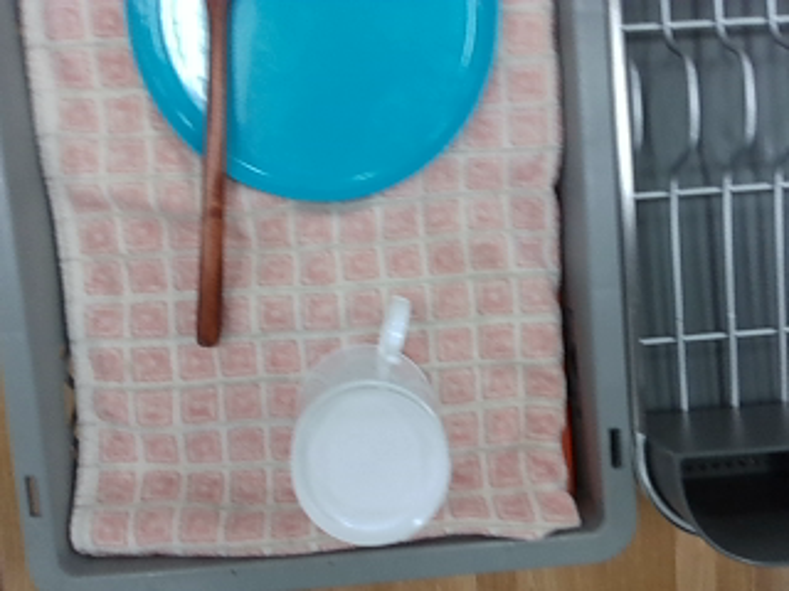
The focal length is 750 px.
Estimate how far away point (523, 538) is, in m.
0.37
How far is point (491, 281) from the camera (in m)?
0.38
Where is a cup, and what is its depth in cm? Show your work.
Pixel: (371, 451)
Endpoints: (292, 448), (437, 407)
Apparent size = sqrt((437 - 292)**2 + (448 - 407)**2) = 151 px
True size ~ 6.2 cm
Depth = focal length * true size / apparent size = 750 * 6.2 / 151 = 30.8 cm
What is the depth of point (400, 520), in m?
0.31
